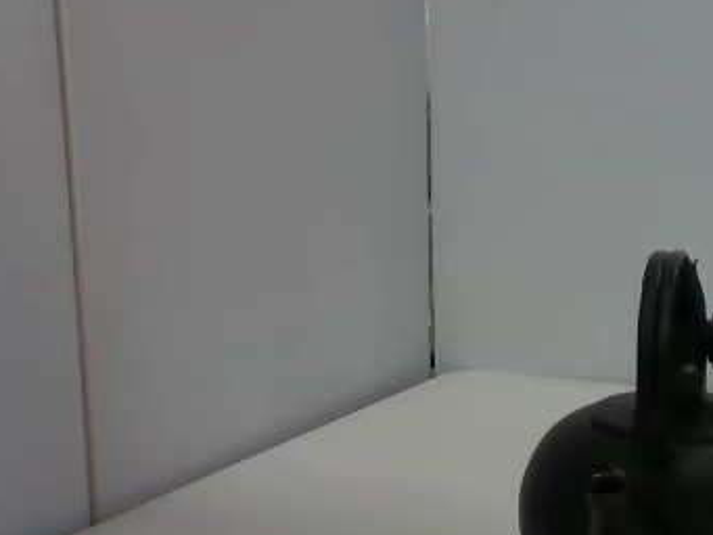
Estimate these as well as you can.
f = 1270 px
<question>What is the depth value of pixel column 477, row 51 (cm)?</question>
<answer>100.0 centimeters</answer>
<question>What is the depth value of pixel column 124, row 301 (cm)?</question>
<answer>70.9 centimeters</answer>
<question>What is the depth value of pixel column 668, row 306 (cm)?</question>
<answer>49.7 centimeters</answer>
